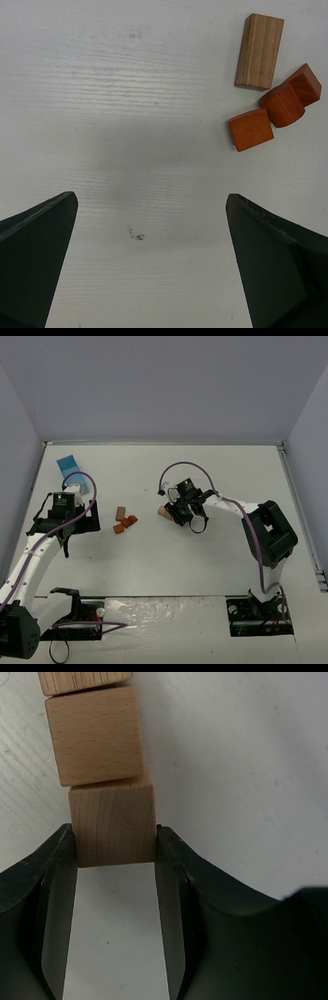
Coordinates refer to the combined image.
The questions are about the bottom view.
I need the width of the light tan cube at (112, 821).
1) 29 millimetres
2) 133 millimetres
3) 14 millimetres
4) 62 millimetres
1) 29 millimetres

What is the distance between the camera and the light tan cube at (112, 821)?
1) 130 millimetres
2) 79 millimetres
1) 130 millimetres

